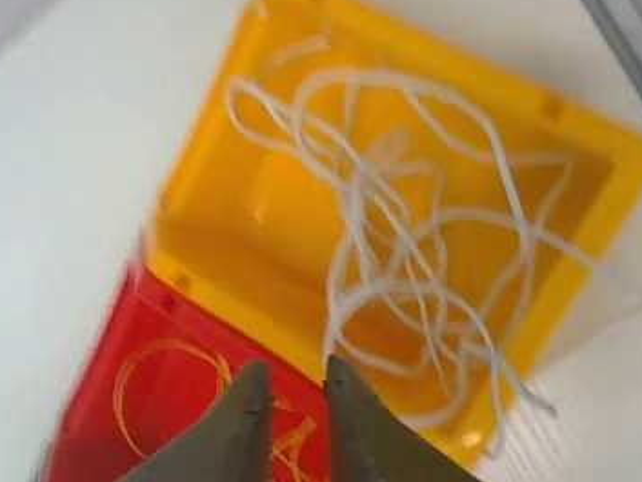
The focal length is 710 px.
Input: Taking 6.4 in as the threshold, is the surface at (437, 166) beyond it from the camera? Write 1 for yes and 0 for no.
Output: 1
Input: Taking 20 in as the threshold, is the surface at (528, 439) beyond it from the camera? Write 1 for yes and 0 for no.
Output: 0
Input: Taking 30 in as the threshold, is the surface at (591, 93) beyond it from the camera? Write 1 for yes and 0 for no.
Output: 0
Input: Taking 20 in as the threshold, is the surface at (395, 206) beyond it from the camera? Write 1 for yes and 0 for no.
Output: 0
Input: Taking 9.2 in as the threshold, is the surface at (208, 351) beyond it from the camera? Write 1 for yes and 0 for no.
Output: 1
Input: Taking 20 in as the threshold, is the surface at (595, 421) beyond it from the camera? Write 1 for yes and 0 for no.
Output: 0
